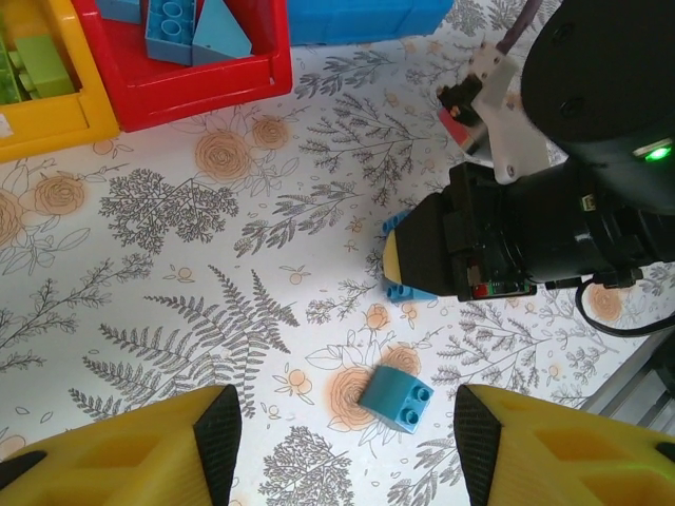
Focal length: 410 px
Suppose the yellow bin @ [40, 125] gets flicked horizontally so it leaves the picture as soon as possible. Does it go right or left?
Answer: Left.
Pushing it away from the image centre, which direction does the yellow bin @ [40, 125] go: left or right?
Answer: Left.
Which border of the frame, left or right, lies nearest the red bin @ [151, 92]?
Answer: Left.
If you pull the red bin @ [151, 92] toward the centre of the photo, on which side of it are you, left or right?
Answer: Right.
